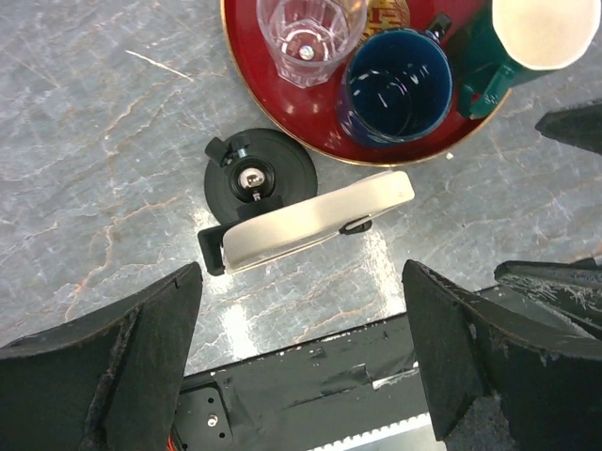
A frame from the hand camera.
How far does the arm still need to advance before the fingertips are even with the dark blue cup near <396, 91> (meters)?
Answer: 0.255 meters
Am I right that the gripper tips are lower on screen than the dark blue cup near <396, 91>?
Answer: Yes
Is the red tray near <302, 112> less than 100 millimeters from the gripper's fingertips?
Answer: No
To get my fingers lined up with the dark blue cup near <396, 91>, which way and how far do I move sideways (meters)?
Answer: Right 0.092 meters
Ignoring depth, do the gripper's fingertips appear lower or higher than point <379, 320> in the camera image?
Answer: Higher
